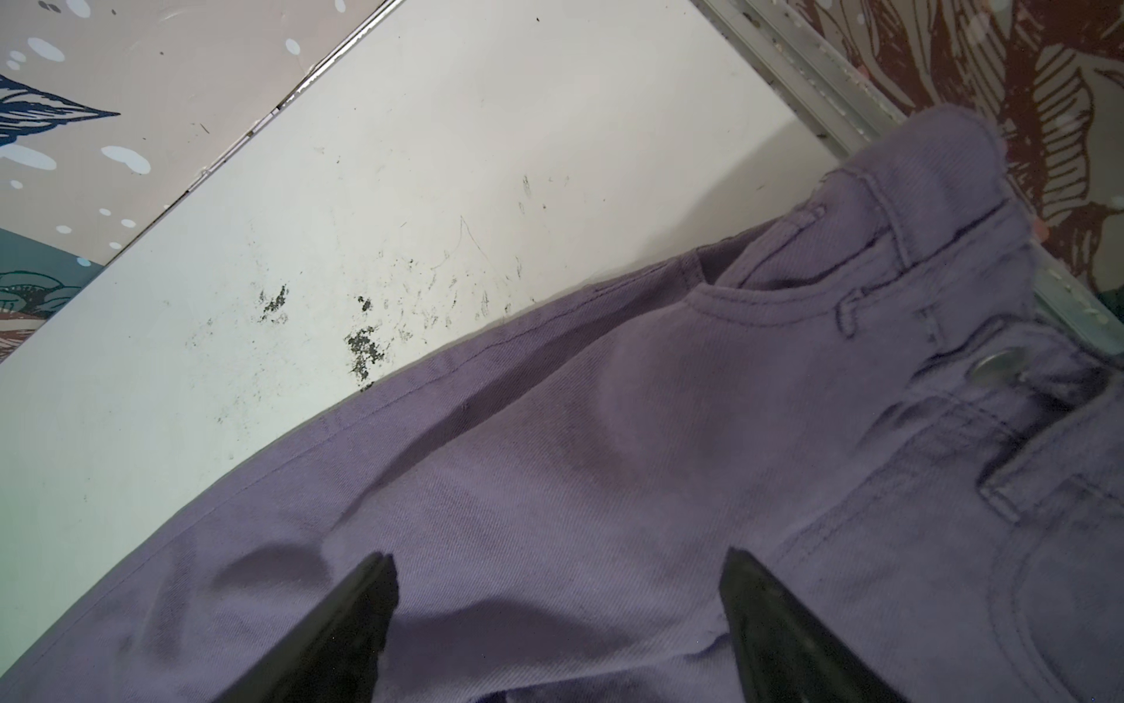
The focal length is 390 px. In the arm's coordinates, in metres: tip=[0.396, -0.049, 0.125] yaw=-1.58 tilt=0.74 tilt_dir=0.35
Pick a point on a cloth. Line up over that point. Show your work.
Cloth: pixel (743, 399)
Where the gripper would land: (626, 506)
Offset right in the picture: about 0.052 m
Offset up in the picture: about 0.044 m
Picture right, in the arm's axes = (cos(yaw), sin(yaw)) = (cos(-1.58), sin(-1.58)) = (-0.009, -1.000)
Picture up, in the arm's axes = (-sin(yaw), cos(yaw)) = (1.000, -0.009)
Move = offset right * picture right + offset up * picture up = 0.052 * (-0.009, -1.000) + 0.044 * (1.000, -0.009) = (0.044, -0.052) m
New position = tip + move = (0.396, -0.049) + (0.044, -0.052) = (0.440, -0.101) m
Length of the move = sqrt(0.044^2 + (-0.052)^2) = 0.068 m
Lined up before moving (within 0.02 m)? 0.068 >= 0.02, so no
